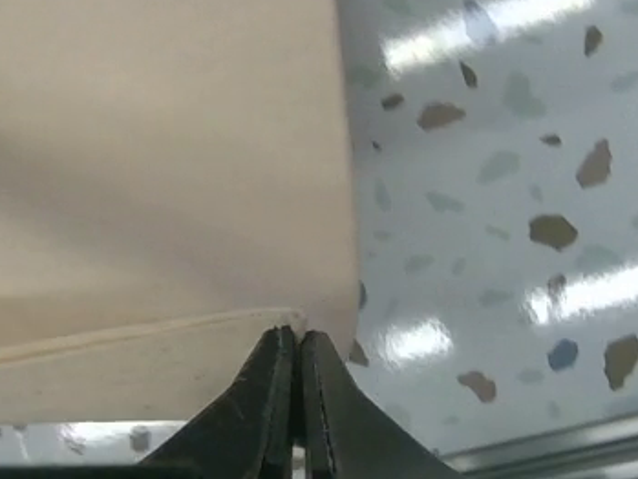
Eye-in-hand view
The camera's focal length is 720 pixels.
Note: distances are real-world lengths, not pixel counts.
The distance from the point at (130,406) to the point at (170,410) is 0.020 m.
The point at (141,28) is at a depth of 0.343 m.
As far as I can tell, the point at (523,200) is 0.328 m from the camera.
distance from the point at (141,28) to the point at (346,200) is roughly 0.127 m
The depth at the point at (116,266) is 0.344 m.
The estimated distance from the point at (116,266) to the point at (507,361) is 0.191 m.
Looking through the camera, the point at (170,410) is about 0.352 m away.
